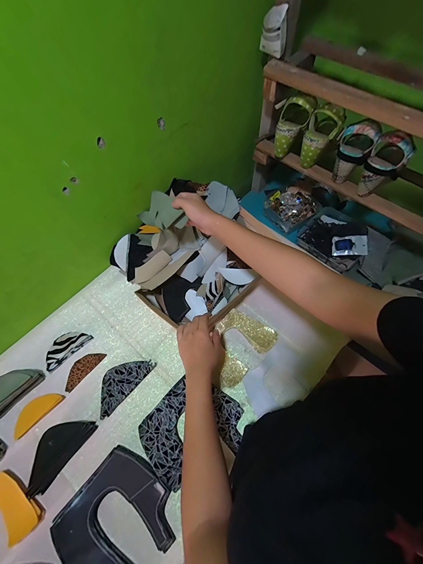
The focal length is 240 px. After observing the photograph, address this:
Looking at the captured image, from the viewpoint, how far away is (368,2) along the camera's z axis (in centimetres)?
74.7

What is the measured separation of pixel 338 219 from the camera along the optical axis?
33.95 inches

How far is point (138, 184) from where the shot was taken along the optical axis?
60.3cm

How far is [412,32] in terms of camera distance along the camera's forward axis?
712 mm

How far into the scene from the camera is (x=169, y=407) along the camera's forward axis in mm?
520

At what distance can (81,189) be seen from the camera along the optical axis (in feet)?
1.660

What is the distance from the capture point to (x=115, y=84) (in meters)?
0.437

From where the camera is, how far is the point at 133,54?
0.432m

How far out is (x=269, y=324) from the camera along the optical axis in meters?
0.628

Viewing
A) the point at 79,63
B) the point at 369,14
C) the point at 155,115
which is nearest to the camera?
the point at 79,63

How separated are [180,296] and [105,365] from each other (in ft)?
0.802

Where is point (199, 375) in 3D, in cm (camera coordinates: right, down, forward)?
(-2.2, 16.4, 42.9)

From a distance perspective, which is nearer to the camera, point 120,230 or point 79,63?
point 79,63

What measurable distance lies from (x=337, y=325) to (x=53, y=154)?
1.772 ft

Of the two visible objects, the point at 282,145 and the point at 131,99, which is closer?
the point at 131,99

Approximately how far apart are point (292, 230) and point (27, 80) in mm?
768

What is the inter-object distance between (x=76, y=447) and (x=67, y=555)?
157 mm

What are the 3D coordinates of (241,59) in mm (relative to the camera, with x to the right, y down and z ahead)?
(81, -601, 658)

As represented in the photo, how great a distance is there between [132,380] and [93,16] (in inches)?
25.62

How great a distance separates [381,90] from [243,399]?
37.54 inches

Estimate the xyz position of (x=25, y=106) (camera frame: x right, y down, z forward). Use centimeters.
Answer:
(-27.8, -26.3, 36.6)

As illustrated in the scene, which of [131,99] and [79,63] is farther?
[131,99]

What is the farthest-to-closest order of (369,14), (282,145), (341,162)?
1. (369,14)
2. (282,145)
3. (341,162)
